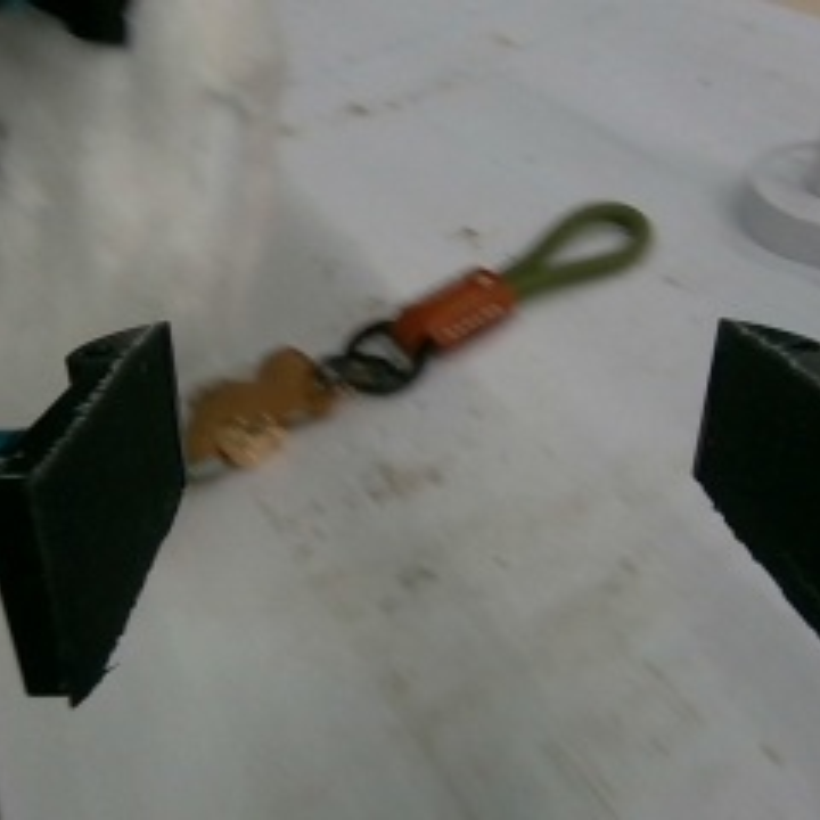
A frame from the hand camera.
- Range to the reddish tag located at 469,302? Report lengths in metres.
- I'd estimate 0.24 m.
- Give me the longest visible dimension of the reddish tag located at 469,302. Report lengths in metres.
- That's around 0.04 m.
